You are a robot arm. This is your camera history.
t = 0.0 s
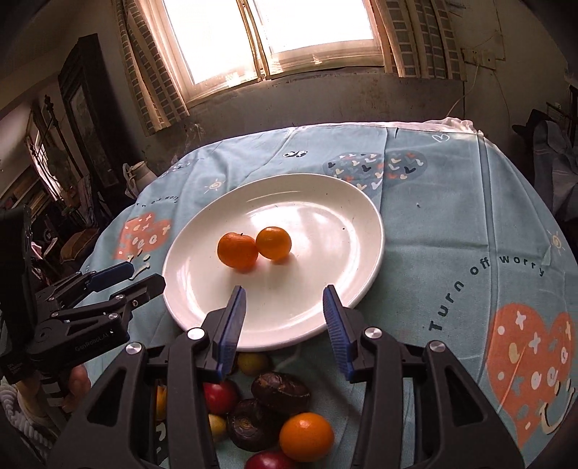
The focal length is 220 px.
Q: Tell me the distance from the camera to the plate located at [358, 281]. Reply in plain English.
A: The plate located at [358, 281] sits about 7.0 inches away.
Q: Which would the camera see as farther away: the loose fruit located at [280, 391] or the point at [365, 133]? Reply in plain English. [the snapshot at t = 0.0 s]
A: The point at [365, 133], by depth.
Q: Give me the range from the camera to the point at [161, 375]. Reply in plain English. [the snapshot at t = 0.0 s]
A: It's 2.3 inches away.
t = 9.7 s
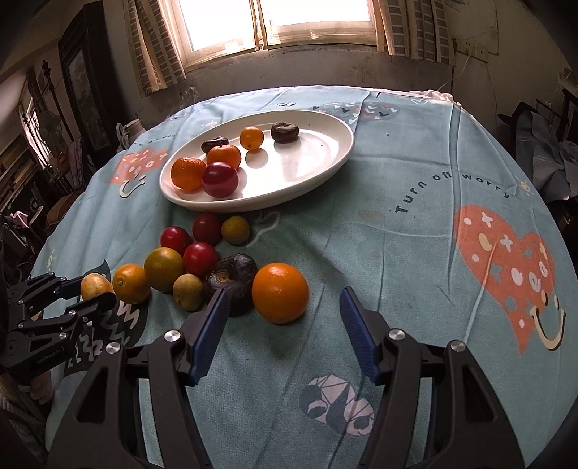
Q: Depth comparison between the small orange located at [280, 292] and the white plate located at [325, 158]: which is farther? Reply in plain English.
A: The farther one is the white plate.
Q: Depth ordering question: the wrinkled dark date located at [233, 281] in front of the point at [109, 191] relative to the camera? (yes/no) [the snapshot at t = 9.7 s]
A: yes
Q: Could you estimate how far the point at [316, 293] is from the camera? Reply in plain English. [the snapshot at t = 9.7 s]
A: It's about 6.0 inches away.
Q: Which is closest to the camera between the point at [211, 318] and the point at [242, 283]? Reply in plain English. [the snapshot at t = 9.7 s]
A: The point at [211, 318] is in front.
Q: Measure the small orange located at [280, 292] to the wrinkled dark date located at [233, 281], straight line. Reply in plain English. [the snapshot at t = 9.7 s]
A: I'd say 1.6 inches.
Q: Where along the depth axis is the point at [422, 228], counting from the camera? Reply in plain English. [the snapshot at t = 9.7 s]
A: The camera is 6.5 inches from the point at [422, 228].
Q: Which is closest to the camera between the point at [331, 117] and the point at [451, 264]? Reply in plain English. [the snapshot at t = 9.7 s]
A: The point at [451, 264].
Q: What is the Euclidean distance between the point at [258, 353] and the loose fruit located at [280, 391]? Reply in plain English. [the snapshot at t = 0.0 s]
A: ~1.8 inches
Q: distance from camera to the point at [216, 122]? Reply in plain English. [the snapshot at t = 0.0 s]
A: It's 41.5 inches away.
